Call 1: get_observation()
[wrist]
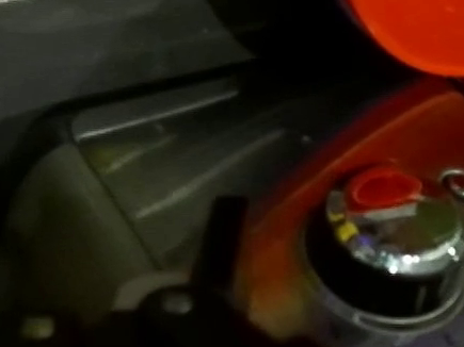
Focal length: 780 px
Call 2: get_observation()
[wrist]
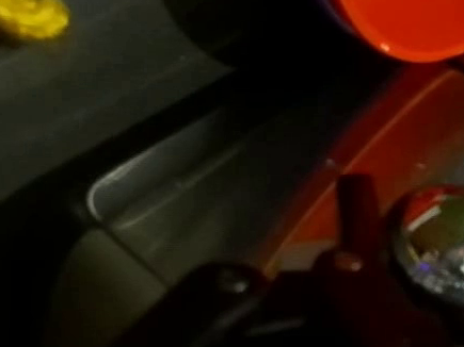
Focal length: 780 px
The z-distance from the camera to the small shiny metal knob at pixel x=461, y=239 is 15.5 cm.
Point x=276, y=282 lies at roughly 13.5 cm from the camera.
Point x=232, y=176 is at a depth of 18.6 cm.
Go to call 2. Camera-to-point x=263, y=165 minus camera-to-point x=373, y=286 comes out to 7.0 cm.
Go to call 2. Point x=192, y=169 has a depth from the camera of 18.7 cm.
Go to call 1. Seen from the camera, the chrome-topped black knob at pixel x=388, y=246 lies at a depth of 15.6 cm.
